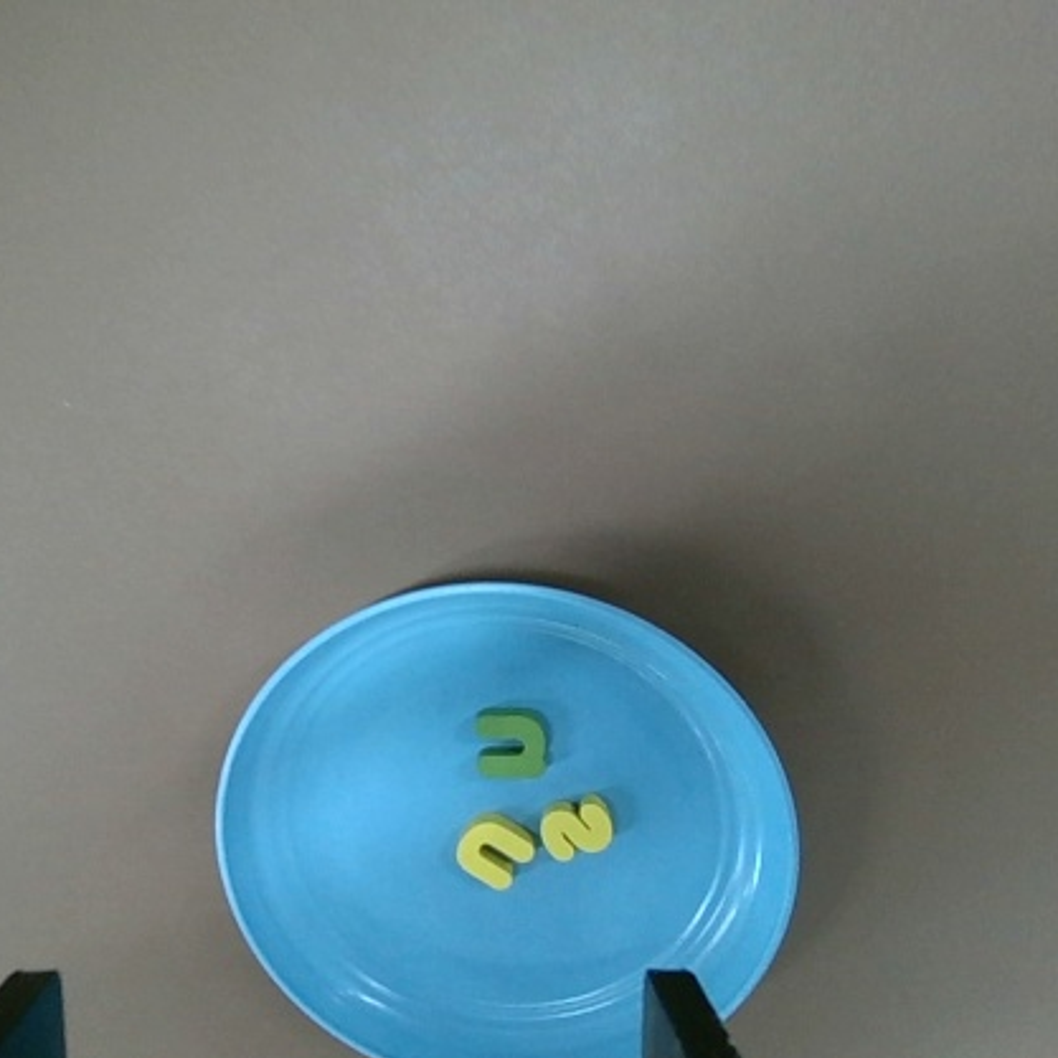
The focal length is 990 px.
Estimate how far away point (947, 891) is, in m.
0.341
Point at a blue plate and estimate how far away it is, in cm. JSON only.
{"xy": [475, 988], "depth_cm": 37.0}
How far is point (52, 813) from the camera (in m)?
0.380
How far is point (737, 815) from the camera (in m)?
0.330
